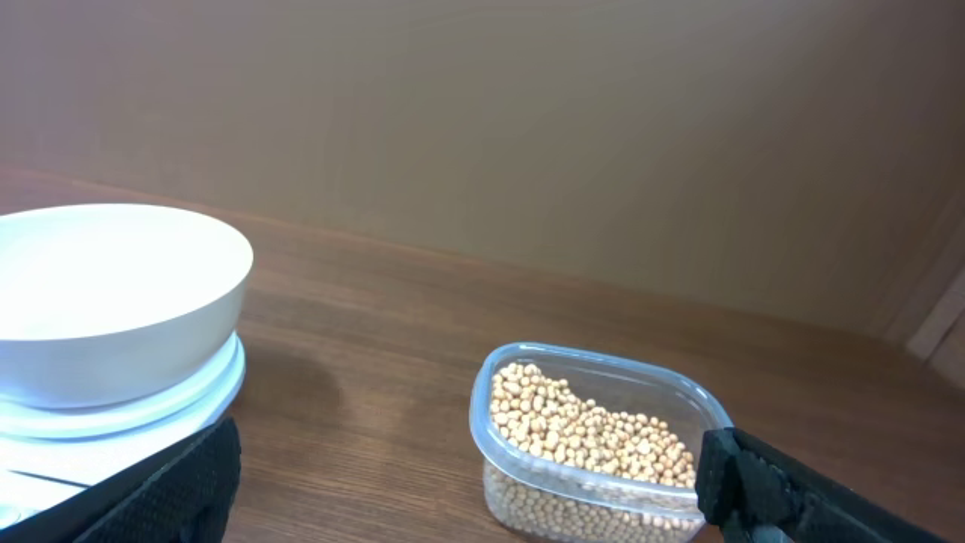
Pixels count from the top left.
the white bowl at (x=125, y=272) sideways distance from gripper (mm): 261 to the left
the white bowl at (x=125, y=272) approach depth from the jaw tips (mm): 251
the small white scale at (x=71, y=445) horizontal side vs hand: left
camera-to-small white scale distance (mm): 262
